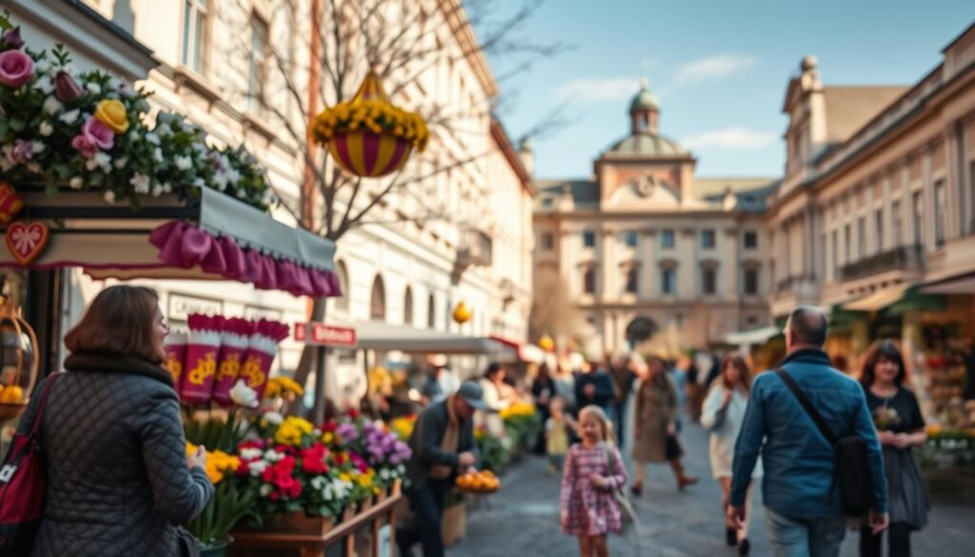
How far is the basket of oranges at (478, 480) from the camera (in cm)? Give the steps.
Edge pixels: (455, 481), (500, 481)
True span ≈ 35.5 cm
Apparent span = 500 - 455 = 45 px
Focal length ≈ 950 px
Distance = focal length × true span / apparent span = 950 × 35.5 / 45 = 749.4 cm
